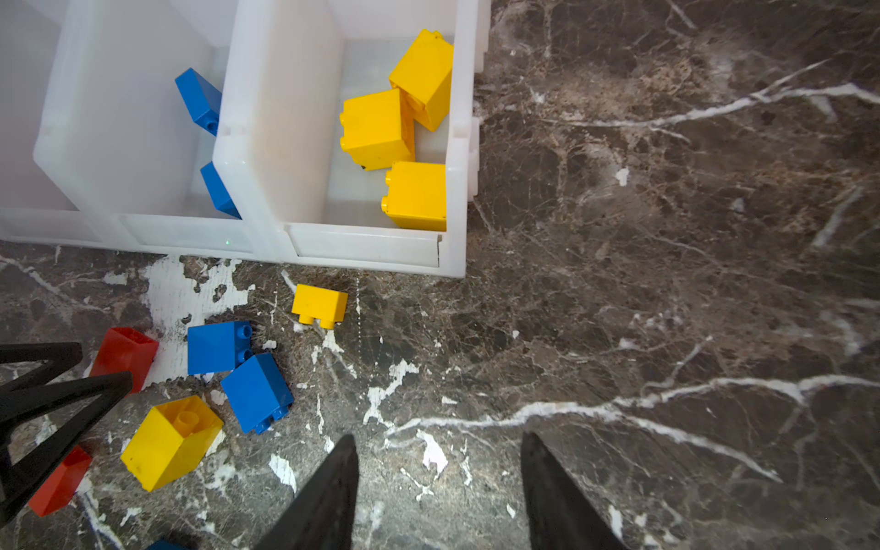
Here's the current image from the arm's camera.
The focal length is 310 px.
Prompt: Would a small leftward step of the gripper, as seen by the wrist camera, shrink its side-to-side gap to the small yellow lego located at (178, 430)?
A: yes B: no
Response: A

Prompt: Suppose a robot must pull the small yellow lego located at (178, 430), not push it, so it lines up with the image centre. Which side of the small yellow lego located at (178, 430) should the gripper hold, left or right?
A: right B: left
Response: A

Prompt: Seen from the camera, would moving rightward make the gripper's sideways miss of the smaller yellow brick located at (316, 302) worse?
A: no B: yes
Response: B

